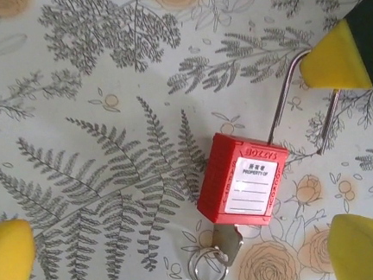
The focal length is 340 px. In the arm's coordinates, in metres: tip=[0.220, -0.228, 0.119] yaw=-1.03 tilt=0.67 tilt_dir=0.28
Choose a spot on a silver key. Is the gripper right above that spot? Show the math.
Silver key: at (222, 243)
Where the gripper would land: (144, 205)
Error right in the picture ≈ 0.046 m
Error up in the picture ≈ -0.023 m
Picture right, in the arm's axes = (cos(yaw), sin(yaw)) = (cos(-1.03), sin(-1.03)) = (0.515, -0.857)
Picture up, in the arm's axes = (-sin(yaw), cos(yaw)) = (0.857, 0.515)
Move = error right · picture right + error up · picture up = 0.046 · (0.515, -0.857) + (-0.023) · (0.857, 0.515) = (0.004, -0.051) m
New position = tip + move = (0.220, -0.228) + (0.004, -0.051) = (0.224, -0.279) m
Distance to move = √(0.004² + (-0.051)²) = 0.051 m
Lined up (within 0.02 m)? 0.051 ≥ 0.02, so no
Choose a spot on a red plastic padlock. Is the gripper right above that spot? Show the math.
Red plastic padlock: at (243, 180)
Where the gripper would land: (144, 205)
Error right in the picture ≈ 0.049 m
Error up in the picture ≈ 0.014 m
Picture right, in the arm's axes = (cos(yaw), sin(yaw)) = (cos(-1.03), sin(-1.03)) = (0.515, -0.857)
Picture up, in the arm's axes = (-sin(yaw), cos(yaw)) = (0.857, 0.515)
Move = error right · picture right + error up · picture up = 0.049 · (0.515, -0.857) + 0.014 · (0.857, 0.515) = (0.037, -0.035) m
New position = tip + move = (0.220, -0.228) + (0.037, -0.035) = (0.257, -0.263) m
Distance to move = √(0.037² + (-0.035)²) = 0.051 m
Lined up (within 0.02 m)? 0.051 ≥ 0.02, so no
